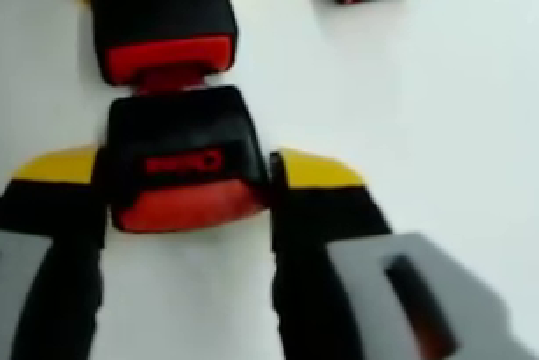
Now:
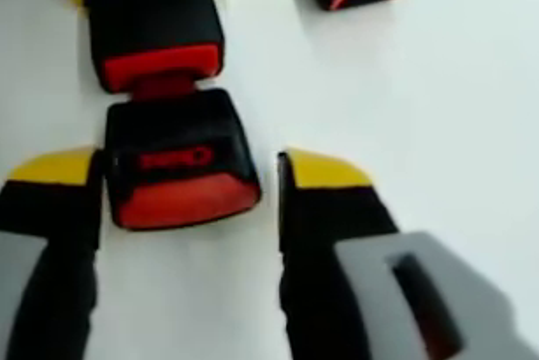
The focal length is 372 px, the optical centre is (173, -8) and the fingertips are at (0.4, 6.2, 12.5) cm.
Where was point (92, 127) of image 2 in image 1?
[93, 123]
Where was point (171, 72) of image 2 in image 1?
[179, 65]
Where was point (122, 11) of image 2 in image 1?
[128, 1]
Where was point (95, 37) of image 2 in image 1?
[99, 29]
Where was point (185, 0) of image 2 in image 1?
out of view
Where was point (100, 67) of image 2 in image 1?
[104, 59]
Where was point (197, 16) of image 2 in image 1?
[209, 7]
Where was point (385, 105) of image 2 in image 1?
[398, 103]
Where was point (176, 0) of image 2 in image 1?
out of view
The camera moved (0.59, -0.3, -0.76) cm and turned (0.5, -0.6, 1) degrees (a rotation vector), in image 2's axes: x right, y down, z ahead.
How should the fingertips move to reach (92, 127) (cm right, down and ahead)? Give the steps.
Match in image 1: (93, 123)
Lens distortion: too large to triangulate
Depth by eye ≈ 14.3 cm
Right of the camera ≈ -3.3 cm
Down from the camera ≈ 5.5 cm
From the fingertips = (right, down, depth) - fingertips = (-3.3, 5.5, 14.3) - (0.4, 6.2, 12.5) = (-3.7, -0.7, 1.8) cm
Is that point where the fingertips would close? no
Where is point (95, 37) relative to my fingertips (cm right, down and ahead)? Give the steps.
Match in image 1: (99, 29)
Lens distortion: small
Without the rotation = (99, 29) rotated by (-0.5, 0.6, -1) degrees = (104, 33)
Parallax in x = 104 - 95 = 9 px, too small to triangulate
Depth by eye ≈ 13.3 cm
Right of the camera = (x - centre x) · depth / focal length = (95 - 173) · 13.3 / 372 = -2.8 cm
Down from the camera = (y - centre y) · depth / focal length = (37 - (-8)) · 13.3 / 372 = 1.6 cm
From the fingertips = (right, down, depth) - fingertips = (-2.8, 1.6, 13.3) - (0.4, 6.2, 12.5) = (-3.2, -4.6, 0.8) cm
Is that point where the fingertips would close? no
